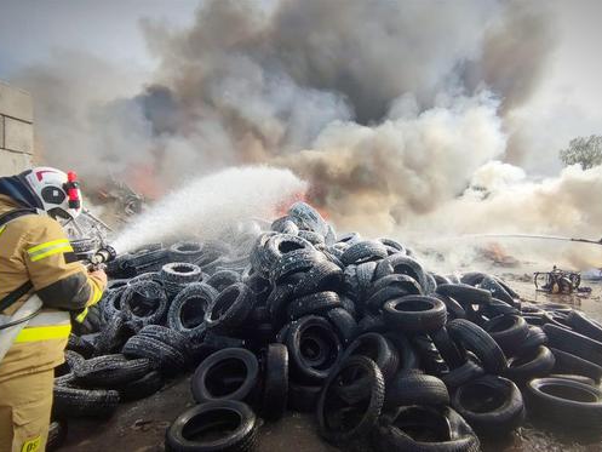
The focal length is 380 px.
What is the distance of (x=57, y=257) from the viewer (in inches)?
110

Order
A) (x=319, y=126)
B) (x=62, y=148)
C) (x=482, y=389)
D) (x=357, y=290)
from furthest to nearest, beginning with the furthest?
(x=319, y=126), (x=62, y=148), (x=357, y=290), (x=482, y=389)

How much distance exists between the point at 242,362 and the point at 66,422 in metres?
1.94

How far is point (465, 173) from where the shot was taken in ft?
84.5

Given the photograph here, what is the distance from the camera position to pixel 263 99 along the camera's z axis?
2795 cm

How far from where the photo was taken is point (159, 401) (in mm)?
4739

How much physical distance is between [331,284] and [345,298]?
0.32 m

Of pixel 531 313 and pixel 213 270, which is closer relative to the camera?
pixel 531 313

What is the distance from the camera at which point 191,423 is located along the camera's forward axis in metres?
3.89

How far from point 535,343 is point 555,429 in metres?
1.21

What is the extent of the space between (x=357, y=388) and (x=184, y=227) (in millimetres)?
8690

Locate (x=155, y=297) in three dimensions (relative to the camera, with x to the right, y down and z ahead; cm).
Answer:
(-257, 127, 677)

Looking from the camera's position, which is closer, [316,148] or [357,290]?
[357,290]

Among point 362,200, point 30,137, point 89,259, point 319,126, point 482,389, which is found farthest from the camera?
point 319,126

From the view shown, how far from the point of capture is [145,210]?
1842 centimetres

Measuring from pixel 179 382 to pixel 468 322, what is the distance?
395 cm

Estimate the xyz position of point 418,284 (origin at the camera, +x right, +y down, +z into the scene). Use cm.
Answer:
(188, 93, 593)

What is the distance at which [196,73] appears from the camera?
27431 millimetres

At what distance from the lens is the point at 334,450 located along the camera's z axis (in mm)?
3674

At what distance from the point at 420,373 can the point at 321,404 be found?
1148 mm

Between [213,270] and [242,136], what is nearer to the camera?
[213,270]

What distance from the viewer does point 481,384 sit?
4.42 meters

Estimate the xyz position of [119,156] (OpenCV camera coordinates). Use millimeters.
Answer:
(-9891, -3776, 20926)
